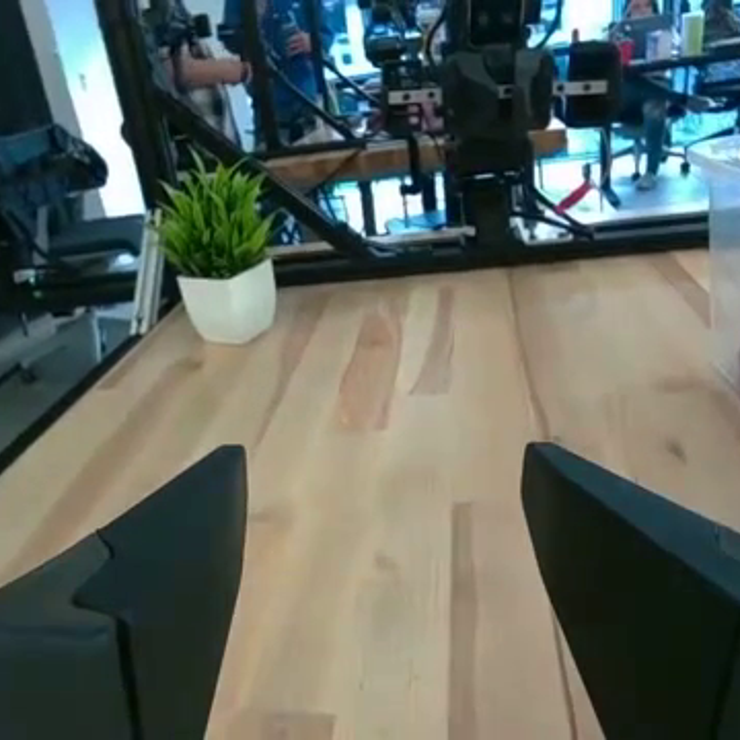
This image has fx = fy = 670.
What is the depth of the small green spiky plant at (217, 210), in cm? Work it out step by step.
Actual size ≈ 10.1 cm
Edges: (211, 278), (222, 166)
Apparent size = √((222 − 211)² + (278 − 166)²) = 113 px
Depth = focal length × actual size ÷ apparent size = 670 × 10.1 ÷ 113 = 59.9 cm
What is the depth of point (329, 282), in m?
0.771
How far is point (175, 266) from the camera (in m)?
0.619
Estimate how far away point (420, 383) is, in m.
0.511
